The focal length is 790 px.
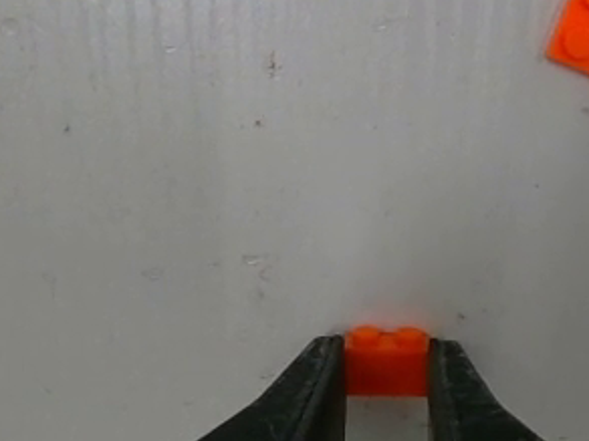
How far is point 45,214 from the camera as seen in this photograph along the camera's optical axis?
15.1 cm

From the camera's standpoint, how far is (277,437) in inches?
3.72

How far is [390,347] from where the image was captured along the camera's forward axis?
0.144m

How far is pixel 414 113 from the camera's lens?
13.6 cm

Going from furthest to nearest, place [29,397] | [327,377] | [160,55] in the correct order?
[29,397] > [160,55] > [327,377]

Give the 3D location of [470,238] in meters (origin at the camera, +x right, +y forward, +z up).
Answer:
(0.032, 0.140, -0.003)

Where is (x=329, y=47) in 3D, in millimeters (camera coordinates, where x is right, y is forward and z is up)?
(6, 135, 29)

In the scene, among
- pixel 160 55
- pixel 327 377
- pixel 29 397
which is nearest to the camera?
pixel 327 377

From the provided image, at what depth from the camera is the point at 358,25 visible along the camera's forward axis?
5.24 inches

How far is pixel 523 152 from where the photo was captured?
0.134 m

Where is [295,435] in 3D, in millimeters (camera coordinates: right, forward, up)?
(0, 95, -26)

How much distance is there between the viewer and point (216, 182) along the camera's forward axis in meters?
0.144

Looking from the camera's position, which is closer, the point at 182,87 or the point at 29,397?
the point at 182,87

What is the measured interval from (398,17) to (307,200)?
0.116ft

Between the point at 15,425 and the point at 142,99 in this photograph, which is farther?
the point at 15,425

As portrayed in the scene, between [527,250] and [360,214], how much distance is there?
0.102ft

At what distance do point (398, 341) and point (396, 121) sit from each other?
40 millimetres

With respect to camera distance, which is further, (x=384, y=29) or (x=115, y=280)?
(x=115, y=280)

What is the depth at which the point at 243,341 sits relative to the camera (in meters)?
0.152

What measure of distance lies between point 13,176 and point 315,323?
0.060m

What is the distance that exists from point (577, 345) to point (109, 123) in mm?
94

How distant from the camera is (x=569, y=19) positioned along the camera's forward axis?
12.6 centimetres

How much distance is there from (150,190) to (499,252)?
64 mm
